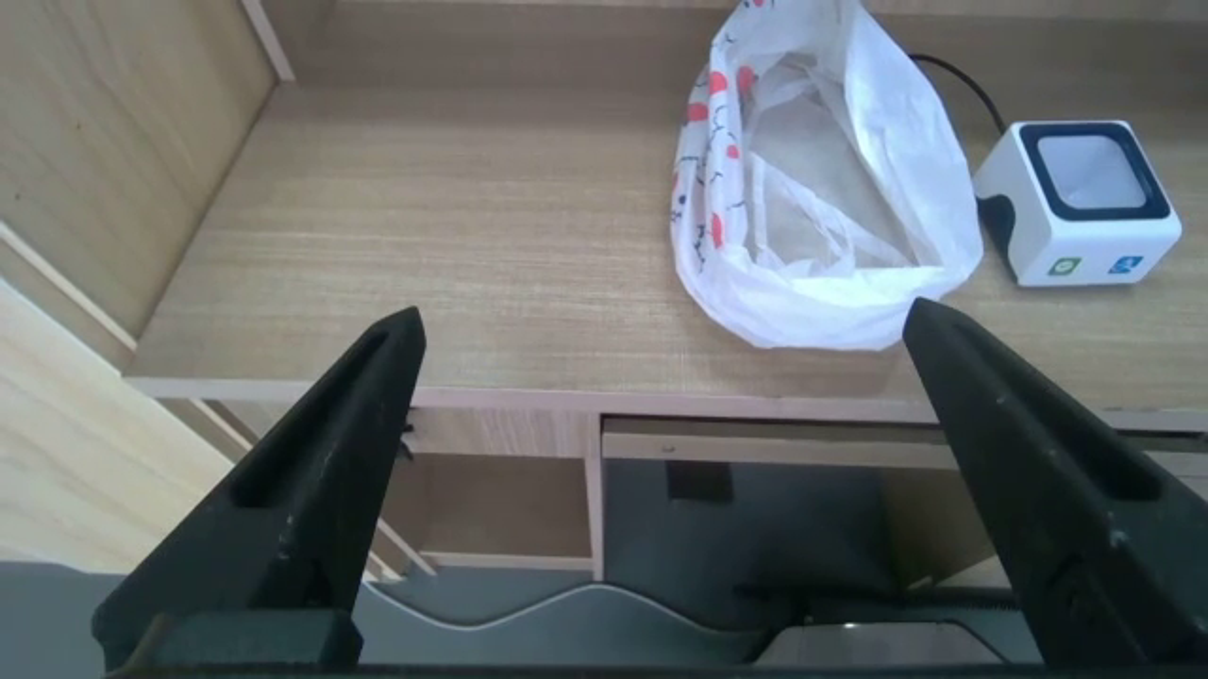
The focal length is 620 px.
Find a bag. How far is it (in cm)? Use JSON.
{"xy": [820, 189], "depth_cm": 50.1}
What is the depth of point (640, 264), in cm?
46.1
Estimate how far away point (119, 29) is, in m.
0.40
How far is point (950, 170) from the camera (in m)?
0.43
